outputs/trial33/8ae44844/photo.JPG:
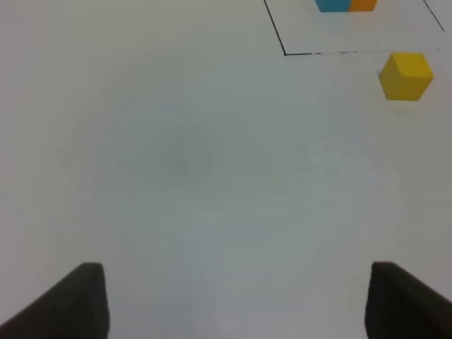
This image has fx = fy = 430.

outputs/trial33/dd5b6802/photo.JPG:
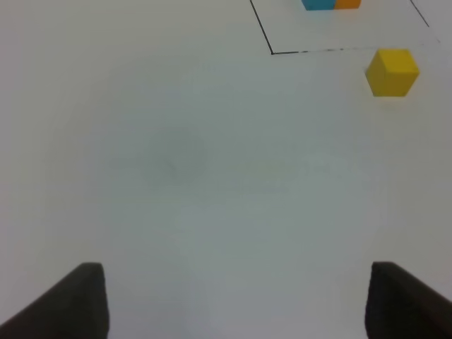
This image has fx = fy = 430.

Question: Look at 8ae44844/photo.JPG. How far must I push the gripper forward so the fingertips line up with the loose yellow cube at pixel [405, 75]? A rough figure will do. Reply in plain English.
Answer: The along-axis distance from the fingertips to the loose yellow cube at pixel [405, 75] works out to 38 cm.

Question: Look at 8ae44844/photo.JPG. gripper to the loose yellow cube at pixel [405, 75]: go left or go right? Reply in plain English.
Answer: In the photo, the loose yellow cube at pixel [405, 75] is found to the right of the gripper.

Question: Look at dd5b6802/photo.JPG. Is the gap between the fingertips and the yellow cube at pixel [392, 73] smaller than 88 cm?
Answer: Yes.

